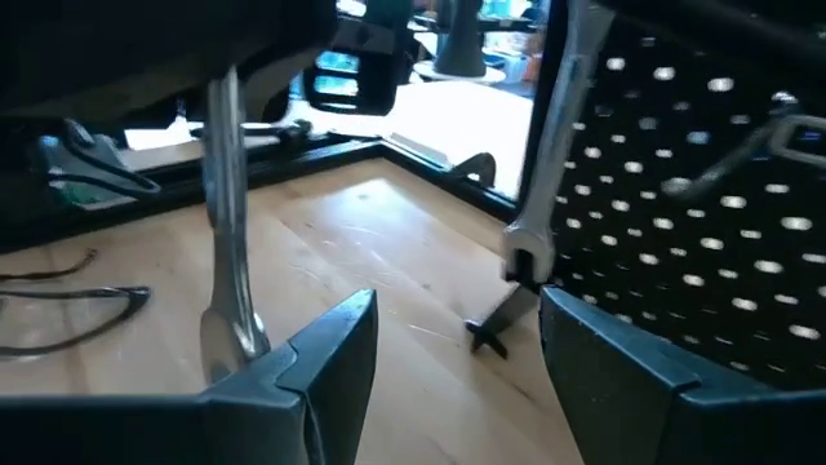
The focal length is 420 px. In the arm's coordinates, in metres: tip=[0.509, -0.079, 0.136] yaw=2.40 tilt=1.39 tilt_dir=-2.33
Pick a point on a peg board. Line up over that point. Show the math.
Peg board: pixel (697, 220)
Where the gripper would land: below the image
Error right in the image ≈ 0.139 m
Error up in the image ≈ 0.111 m
Image right, in the arm's axes = (cos(yaw), sin(yaw)) = (cos(2.40), sin(2.40)) = (-0.737, 0.675)
Image up, in the arm's axes = (-sin(yaw), cos(yaw)) = (-0.675, -0.737)
Move = error right * image right + error up * image up = 0.139 * (-0.737, 0.675) + 0.111 * (-0.675, -0.737) = (-0.177, 0.012) m
New position = tip + move = (0.509, -0.079) + (-0.177, 0.012) = (0.332, -0.067) m
Distance to move = sqrt((-0.177)^2 + 0.012^2) = 0.177 m
Lined up before the move (within 0.02 m)? 0.177 >= 0.02, so no
